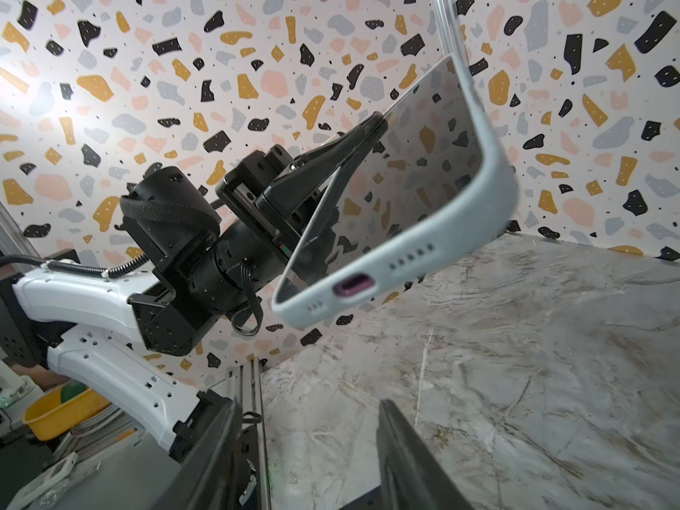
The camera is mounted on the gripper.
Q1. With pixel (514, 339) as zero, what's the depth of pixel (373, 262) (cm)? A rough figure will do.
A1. -43

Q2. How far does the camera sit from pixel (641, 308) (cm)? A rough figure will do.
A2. 47

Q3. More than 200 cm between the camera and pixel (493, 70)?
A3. no

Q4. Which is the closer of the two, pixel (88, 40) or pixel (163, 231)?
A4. pixel (163, 231)

